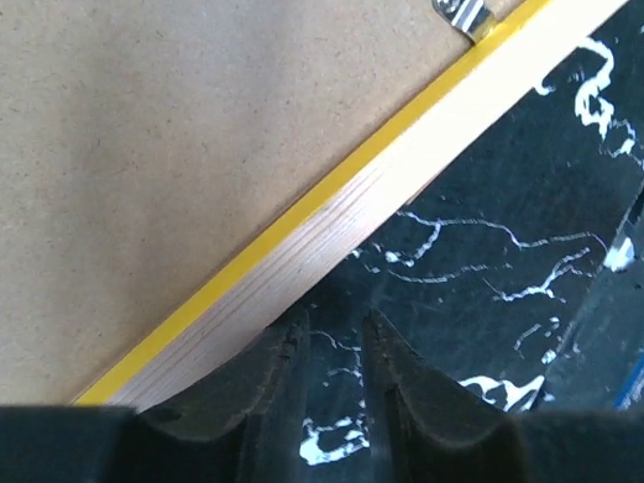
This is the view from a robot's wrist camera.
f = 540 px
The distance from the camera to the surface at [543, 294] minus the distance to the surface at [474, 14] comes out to 6.5 centimetres.
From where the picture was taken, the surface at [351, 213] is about 13.8 centimetres away.
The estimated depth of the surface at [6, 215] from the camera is 10.5 centimetres.
